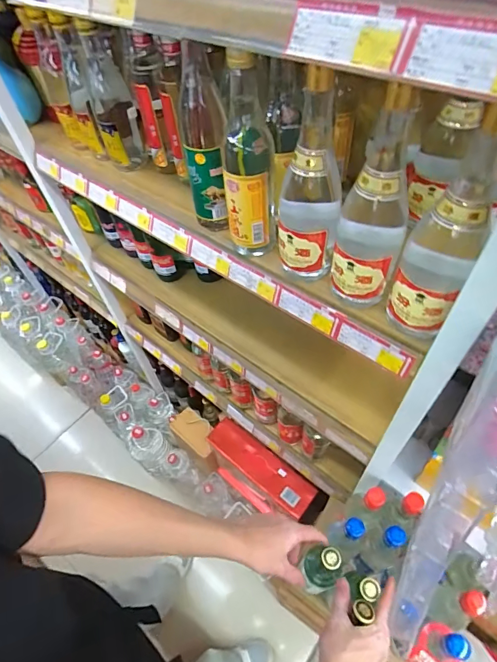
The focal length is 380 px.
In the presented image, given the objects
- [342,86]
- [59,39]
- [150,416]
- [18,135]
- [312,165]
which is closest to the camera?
[312,165]

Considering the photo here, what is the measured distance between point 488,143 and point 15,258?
2172 mm

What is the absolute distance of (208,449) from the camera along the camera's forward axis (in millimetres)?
1324

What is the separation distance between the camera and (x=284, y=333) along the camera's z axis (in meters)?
0.813

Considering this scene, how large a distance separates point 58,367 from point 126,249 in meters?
0.971

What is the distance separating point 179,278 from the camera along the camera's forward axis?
0.961 meters

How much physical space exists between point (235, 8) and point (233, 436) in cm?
99.2

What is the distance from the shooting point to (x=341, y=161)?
0.589 m

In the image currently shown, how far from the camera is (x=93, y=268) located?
1.046m

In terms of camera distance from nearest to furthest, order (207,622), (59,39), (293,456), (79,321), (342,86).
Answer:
1. (342,86)
2. (59,39)
3. (293,456)
4. (207,622)
5. (79,321)

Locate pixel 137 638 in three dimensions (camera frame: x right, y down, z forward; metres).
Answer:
(-0.159, 0.443, 0.547)

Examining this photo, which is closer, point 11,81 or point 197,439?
point 11,81

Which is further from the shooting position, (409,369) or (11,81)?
(11,81)

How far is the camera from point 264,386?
782 millimetres

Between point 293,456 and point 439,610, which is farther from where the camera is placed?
point 293,456

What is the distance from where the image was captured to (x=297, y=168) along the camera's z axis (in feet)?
1.347

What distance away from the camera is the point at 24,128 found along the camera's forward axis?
2.543 ft

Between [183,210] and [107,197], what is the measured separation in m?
0.167

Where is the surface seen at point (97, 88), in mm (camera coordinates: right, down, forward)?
(-274, -439, 689)

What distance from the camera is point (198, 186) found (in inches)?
21.13

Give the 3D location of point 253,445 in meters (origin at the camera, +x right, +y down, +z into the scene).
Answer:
(0.013, 0.331, 1.094)

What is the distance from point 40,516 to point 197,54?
0.608 meters

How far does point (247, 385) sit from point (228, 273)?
437mm
